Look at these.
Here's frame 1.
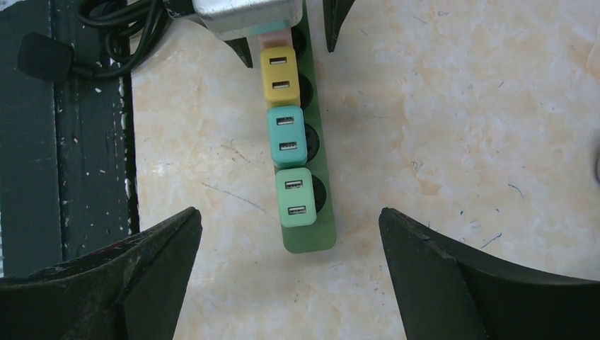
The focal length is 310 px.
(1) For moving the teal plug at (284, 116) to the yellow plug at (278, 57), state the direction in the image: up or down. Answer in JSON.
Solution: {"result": "up"}
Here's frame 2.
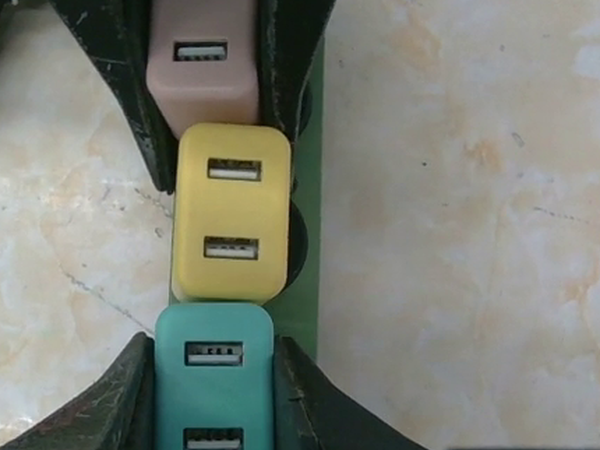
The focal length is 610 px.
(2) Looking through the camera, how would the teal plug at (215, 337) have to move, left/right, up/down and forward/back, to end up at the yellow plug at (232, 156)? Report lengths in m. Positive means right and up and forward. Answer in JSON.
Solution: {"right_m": 0.003, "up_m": 0.039, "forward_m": 0.009}
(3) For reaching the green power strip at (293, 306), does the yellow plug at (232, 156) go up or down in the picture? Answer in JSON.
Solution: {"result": "down"}
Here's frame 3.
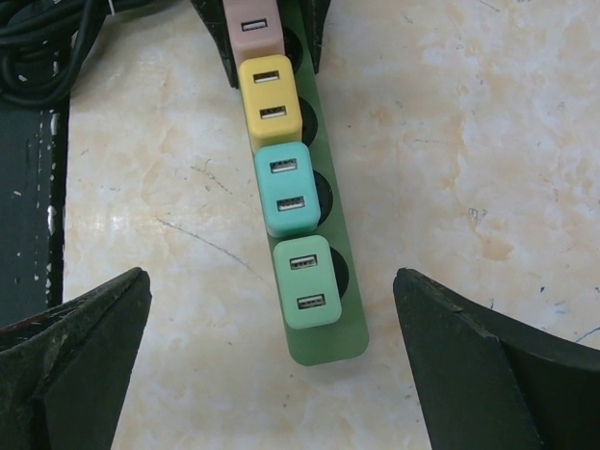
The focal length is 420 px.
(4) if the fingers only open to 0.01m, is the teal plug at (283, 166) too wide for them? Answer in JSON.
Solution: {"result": true}
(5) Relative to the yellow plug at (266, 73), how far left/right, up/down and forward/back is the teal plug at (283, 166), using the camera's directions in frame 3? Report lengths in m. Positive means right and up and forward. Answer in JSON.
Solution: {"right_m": 0.008, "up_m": -0.044, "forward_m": -0.002}
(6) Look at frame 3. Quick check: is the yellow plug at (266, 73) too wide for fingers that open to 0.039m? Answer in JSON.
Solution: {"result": false}
